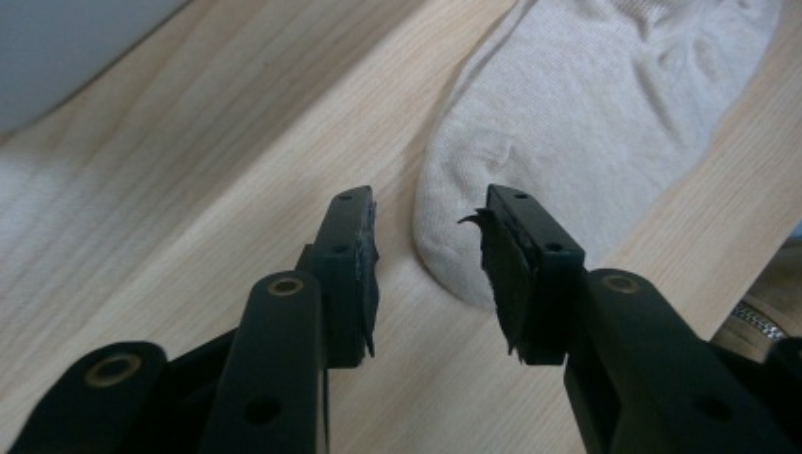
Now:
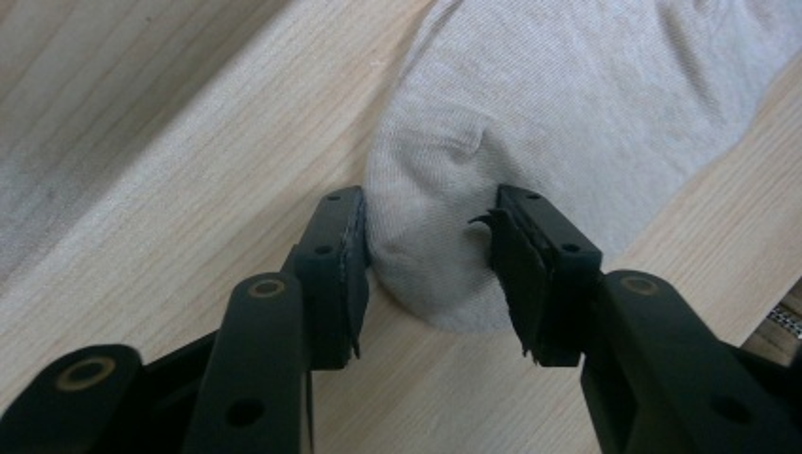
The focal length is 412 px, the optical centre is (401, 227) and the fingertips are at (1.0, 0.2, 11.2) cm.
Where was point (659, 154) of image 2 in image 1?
[639, 171]
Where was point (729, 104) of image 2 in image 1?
[688, 135]
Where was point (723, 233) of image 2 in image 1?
[694, 237]
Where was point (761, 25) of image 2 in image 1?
[708, 78]
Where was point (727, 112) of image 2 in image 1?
[687, 140]
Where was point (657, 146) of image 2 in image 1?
[637, 165]
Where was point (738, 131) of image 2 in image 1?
[696, 155]
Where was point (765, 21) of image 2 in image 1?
[711, 76]
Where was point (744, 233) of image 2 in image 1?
[711, 237]
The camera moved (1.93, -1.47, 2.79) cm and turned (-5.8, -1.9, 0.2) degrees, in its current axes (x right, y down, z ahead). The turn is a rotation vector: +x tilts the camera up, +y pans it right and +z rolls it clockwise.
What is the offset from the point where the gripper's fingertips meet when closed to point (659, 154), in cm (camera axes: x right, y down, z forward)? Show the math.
Same point in image 1: (639, 171)
Lens distortion: small
Corrected for the turn = (639, 171) rotated by (5.8, 1.9, -0.2) degrees = (662, 125)
Parallax in y = 125 − 154 = -29 px
Pixels from centre = 125 − 227 = -102 px
Depth = (focal length × move down − pixels from centre × move ahead) ÷ parallax = (412 × (-1.47) − (-102) × 2.79) ÷ (-29) = (-605.64 − (-284.58)) ÷ (-29) = -321.06 ÷ (-29) = 11.1 cm
Right of the camera = (x − centre x) × depth ÷ focal length = (659 − 401) × 11.1 ÷ 412 = 7.0 cm
Down from the camera = (y − centre y) × depth ÷ focal length = (154 − 227) × 11.1 ÷ 412 = -2.0 cm
Offset = (right, down, depth) − fingertips = (7.0, -2.0, 11.1) − (1.0, 0.2, 11.2) = (6.0, -2.2, -0.1) cm
Between the fingers? no
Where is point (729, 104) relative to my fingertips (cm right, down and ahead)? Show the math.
Same point in image 1: (688, 135)
Lens distortion: small
Corrected for the turn = (688, 135) rotated by (5.8, 1.9, -0.2) degrees = (717, 86)
Parallax in y = 86 − 104 = -18 px
Pixels from centre = 86 − 227 = -141 px
Depth = (focal length × move down − pixels from centre × move ahead) ÷ parallax = (412 × (-1.47) − (-141) × 2.79) ÷ (-18) = (-605.64 − (-393.39)) ÷ (-18) = -212.25 ÷ (-18) = 11.8 cm
Right of the camera = (x − centre x) × depth ÷ focal length = (729 − 401) × 11.8 ÷ 412 = 9.4 cm
Down from the camera = (y − centre y) × depth ÷ focal length = (104 − 227) × 11.8 ÷ 412 = -3.5 cm
Offset = (right, down, depth) − fingertips = (9.4, -3.5, 11.8) − (1.0, 0.2, 11.2) = (8.4, -3.7, 0.6) cm
Between the fingers? no
